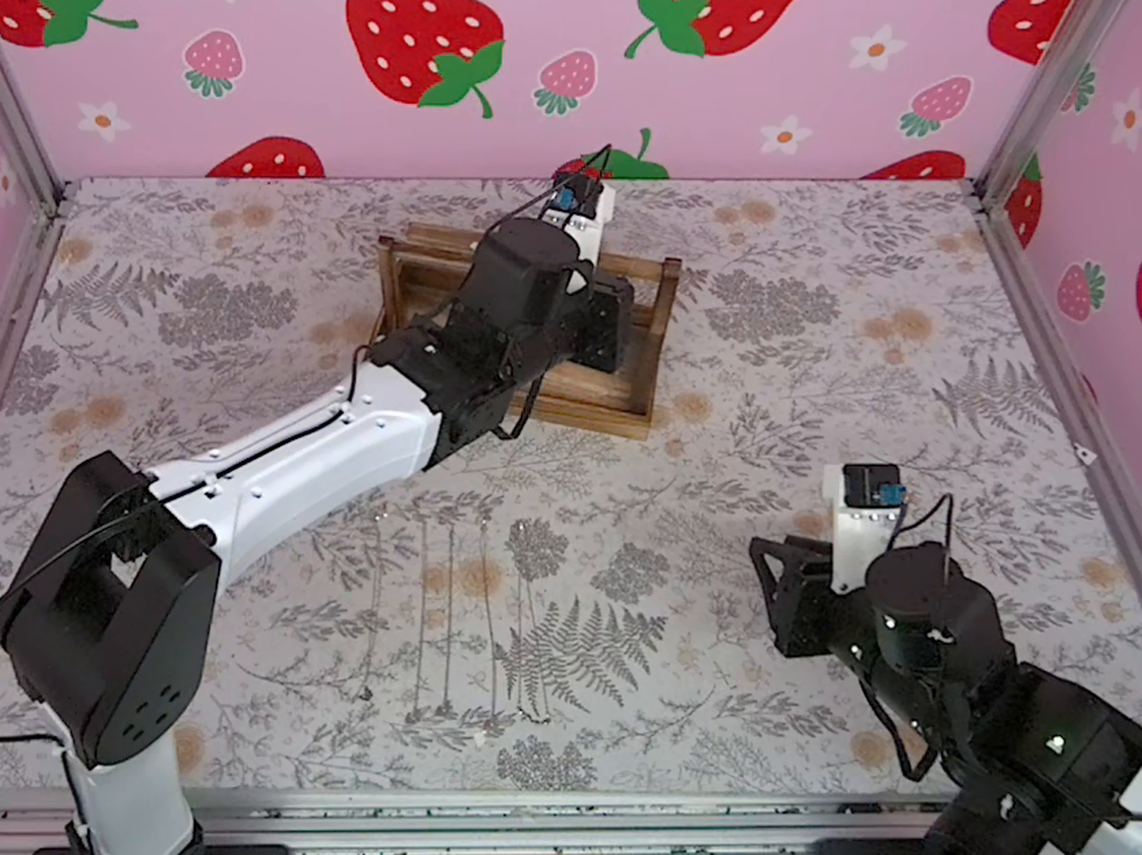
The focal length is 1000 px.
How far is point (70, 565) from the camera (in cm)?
48.2
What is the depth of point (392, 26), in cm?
110.9
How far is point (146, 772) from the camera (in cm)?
57.0
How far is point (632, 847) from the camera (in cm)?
78.7
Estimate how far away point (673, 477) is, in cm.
98.7
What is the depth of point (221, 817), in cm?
82.4
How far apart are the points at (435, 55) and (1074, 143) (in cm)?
72.5
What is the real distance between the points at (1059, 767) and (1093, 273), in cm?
69.4
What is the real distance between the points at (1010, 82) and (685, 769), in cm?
84.5
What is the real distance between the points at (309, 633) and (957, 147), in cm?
95.7
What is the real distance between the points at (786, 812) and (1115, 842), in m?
0.330
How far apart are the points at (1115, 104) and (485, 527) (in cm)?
79.9
